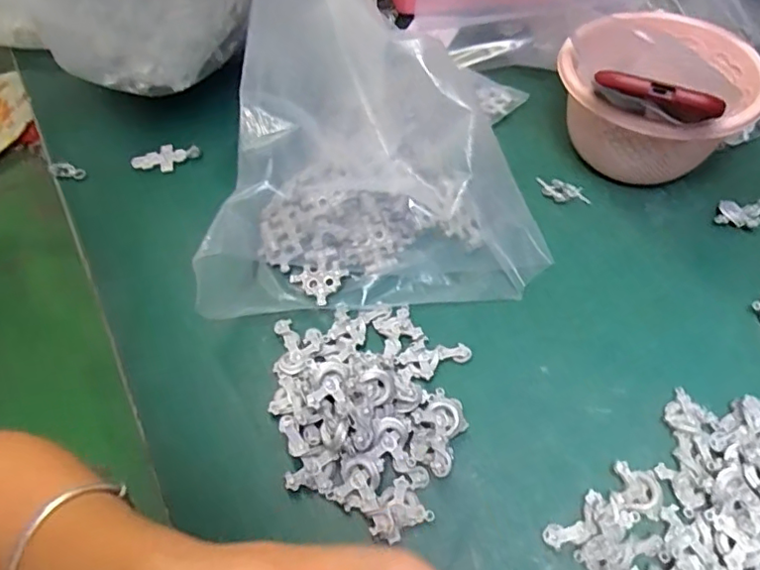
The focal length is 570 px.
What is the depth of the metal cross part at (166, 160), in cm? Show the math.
Edge pixels: (135, 169), (194, 145)
Real size ≈ 5.8 cm
Apparent size = √((194 − 135)² + (169 − 145)²) = 64 px
Depth = focal length × real size / apparent size = 570 × 5.8 / 64 = 51.7 cm
